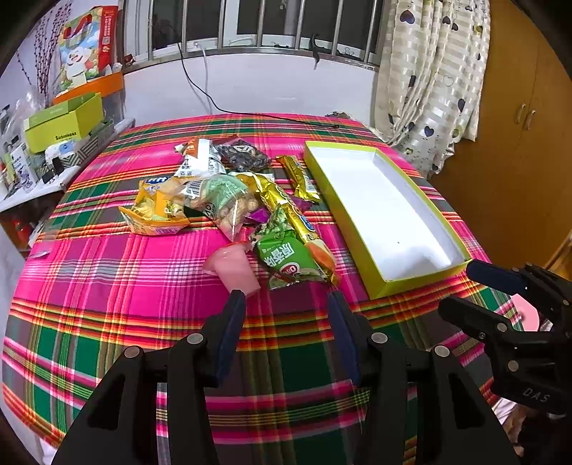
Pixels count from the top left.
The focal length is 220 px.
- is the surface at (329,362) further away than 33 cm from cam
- No.
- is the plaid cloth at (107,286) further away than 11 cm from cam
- Yes.
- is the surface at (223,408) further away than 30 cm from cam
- No.
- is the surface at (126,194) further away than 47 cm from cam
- No.
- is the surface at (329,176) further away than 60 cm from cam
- No.
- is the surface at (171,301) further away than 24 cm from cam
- No.
